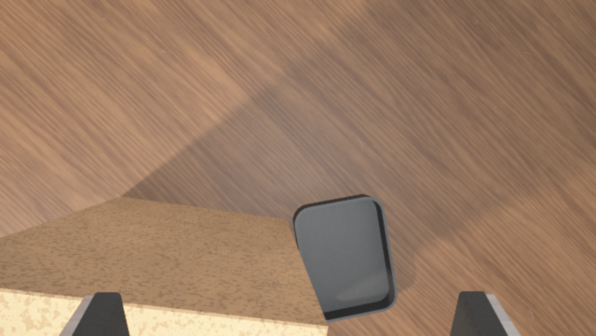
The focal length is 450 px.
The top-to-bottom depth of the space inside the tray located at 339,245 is 1.8 cm.
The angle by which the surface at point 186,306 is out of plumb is 2°.
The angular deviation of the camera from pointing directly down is 6°.
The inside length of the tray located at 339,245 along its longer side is 8.9 cm.
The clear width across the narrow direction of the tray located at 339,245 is 6.8 cm.
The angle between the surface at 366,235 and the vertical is 90°.
